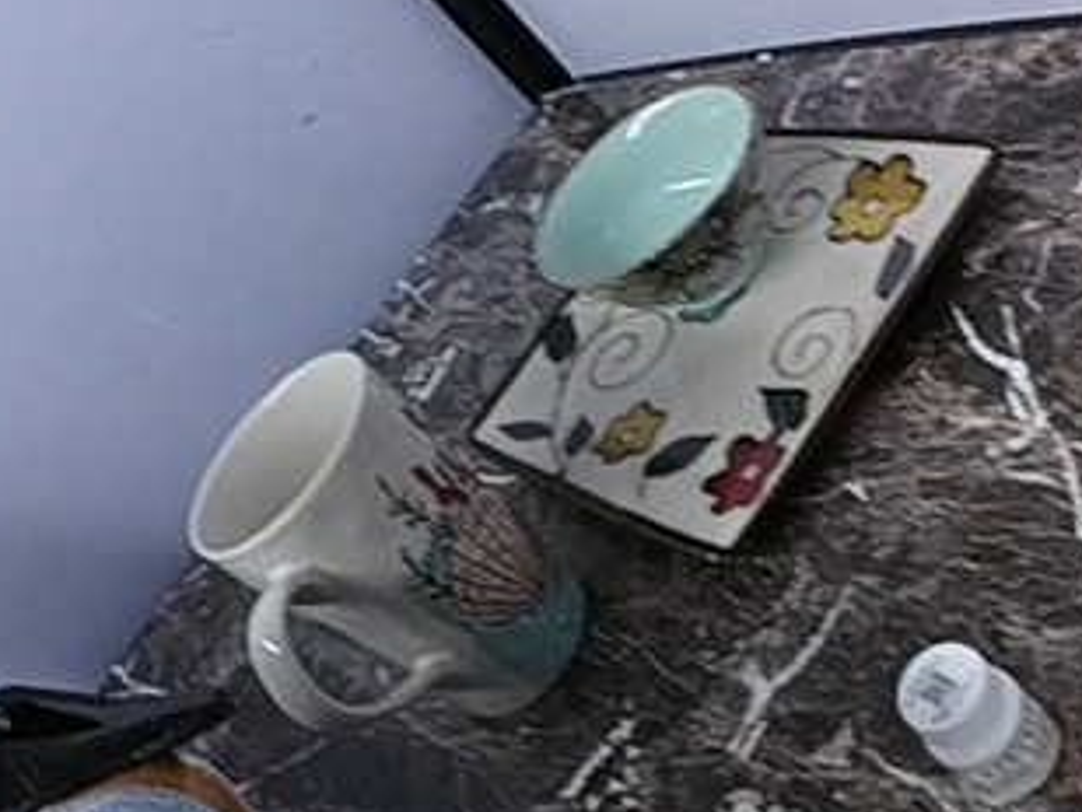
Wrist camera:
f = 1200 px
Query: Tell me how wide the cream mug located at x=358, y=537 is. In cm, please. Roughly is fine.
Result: 15 cm.
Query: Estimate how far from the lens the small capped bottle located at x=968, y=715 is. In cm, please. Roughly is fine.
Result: 28 cm.
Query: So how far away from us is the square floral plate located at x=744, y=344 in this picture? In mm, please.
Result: 499 mm.
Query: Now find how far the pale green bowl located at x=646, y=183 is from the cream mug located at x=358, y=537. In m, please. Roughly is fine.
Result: 0.24 m.
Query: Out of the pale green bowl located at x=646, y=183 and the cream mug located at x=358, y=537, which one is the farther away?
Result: The pale green bowl.
